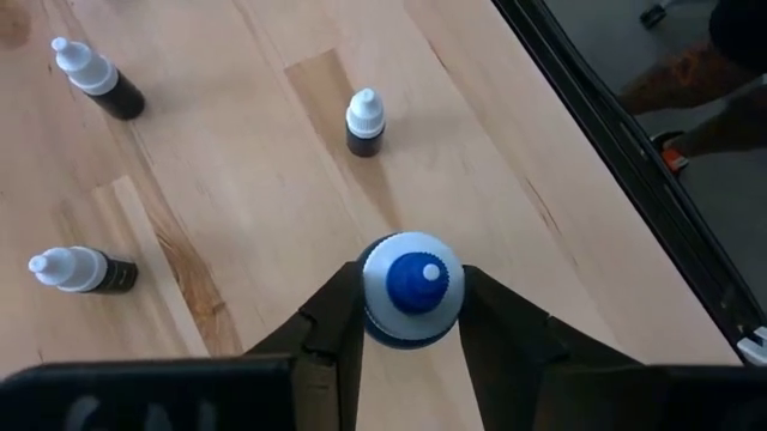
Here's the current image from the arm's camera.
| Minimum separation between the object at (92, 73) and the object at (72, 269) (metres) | 0.07 m |
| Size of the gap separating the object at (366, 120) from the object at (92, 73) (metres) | 0.10 m |
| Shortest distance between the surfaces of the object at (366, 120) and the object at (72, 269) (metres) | 0.11 m |
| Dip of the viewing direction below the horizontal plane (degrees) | 76° |
